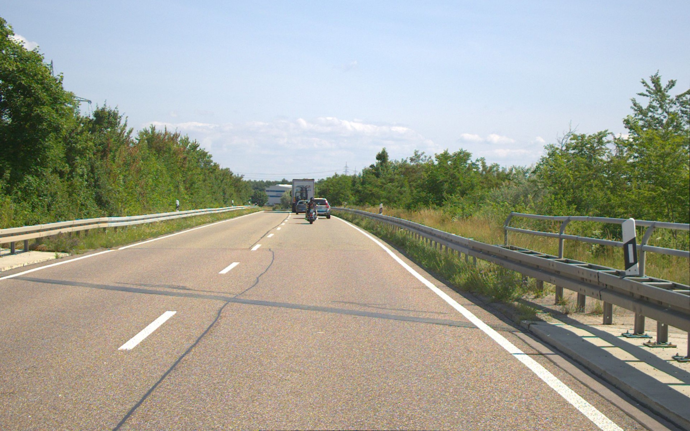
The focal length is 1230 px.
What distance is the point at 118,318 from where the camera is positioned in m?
15.5

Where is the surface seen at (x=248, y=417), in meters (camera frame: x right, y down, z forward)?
(-0.65, 1.43, 8.57)

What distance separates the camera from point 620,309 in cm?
1401

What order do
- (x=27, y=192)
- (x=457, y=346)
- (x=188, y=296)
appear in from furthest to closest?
1. (x=27, y=192)
2. (x=188, y=296)
3. (x=457, y=346)

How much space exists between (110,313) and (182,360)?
474 cm

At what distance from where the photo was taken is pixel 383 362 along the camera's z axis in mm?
11332

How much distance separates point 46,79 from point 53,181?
6166mm

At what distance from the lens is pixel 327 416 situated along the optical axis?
862cm

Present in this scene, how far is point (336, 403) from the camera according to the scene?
912cm

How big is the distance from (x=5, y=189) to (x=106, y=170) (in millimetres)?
14210

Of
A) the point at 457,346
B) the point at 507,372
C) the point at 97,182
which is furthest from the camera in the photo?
the point at 97,182

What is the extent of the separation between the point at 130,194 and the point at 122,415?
169 feet

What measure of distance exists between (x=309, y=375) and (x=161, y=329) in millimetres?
4118

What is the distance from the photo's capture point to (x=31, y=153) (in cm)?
4469

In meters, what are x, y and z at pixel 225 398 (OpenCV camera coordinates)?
(-0.88, 1.41, 9.31)

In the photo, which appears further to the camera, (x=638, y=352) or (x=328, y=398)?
(x=638, y=352)

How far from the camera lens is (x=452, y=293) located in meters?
20.0

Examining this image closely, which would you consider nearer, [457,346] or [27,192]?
[457,346]

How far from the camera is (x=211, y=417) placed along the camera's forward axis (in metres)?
8.50

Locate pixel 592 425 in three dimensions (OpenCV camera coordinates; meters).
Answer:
(1.70, 1.45, 8.39)

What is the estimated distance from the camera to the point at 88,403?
355 inches

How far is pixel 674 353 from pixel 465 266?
41.2ft

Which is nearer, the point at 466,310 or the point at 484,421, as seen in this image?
the point at 484,421
